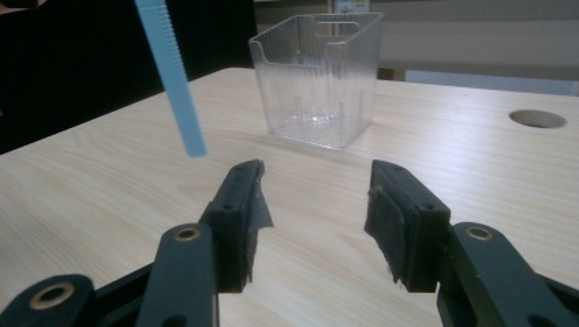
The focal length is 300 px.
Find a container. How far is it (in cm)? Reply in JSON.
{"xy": [292, 52], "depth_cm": 34.4}
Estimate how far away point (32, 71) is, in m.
0.663
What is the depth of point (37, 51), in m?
0.663
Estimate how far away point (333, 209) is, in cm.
23.0
